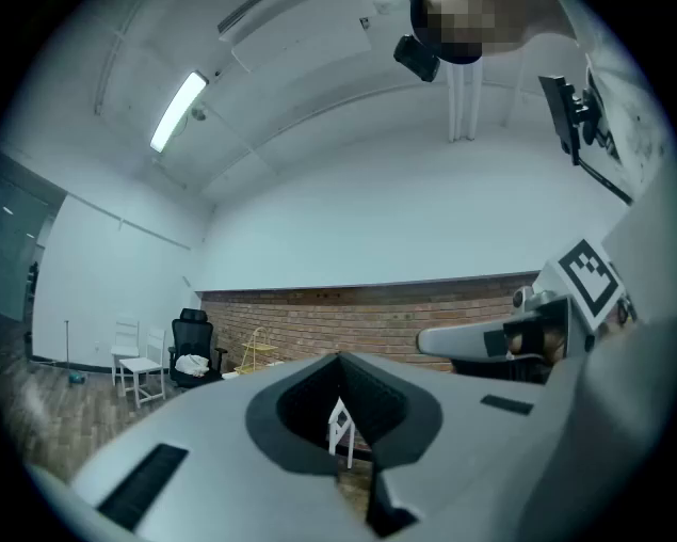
**What's the distance from my viewpoint to the spot at pixel 228,368? Reply in plain English.**
About 5.2 feet.

**Need the closer of the spot at pixel 297,276 and the spot at pixel 281,224 to the camera. Reply in plain English.**
I'd say the spot at pixel 297,276.

**Which of the two, the spot at pixel 272,219 or the spot at pixel 445,318, is further from the camera? Reply in plain English.**
The spot at pixel 272,219, it's more distant.

**In this image, is the spot at pixel 366,176 over 10 feet away from the camera?**
No

**Find the depth of the spot at pixel 261,320. Reply in plain English.**
Around 5.2 feet.

**Checking: how far is the spot at pixel 366,176 from the spot at pixel 261,320? Reply in plain English.**
Looks like 5.9 feet.

